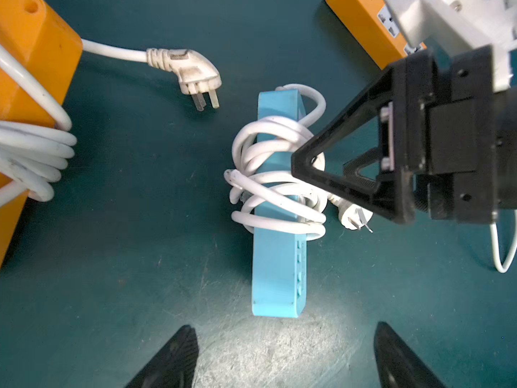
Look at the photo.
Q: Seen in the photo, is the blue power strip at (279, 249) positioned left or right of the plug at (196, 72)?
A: Right.
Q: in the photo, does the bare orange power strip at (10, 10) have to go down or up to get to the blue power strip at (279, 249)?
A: Down.
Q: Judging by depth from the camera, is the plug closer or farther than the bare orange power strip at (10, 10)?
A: Farther.
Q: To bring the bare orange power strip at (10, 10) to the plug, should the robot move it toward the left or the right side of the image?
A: Right.
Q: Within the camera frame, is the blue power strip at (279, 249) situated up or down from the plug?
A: Down.
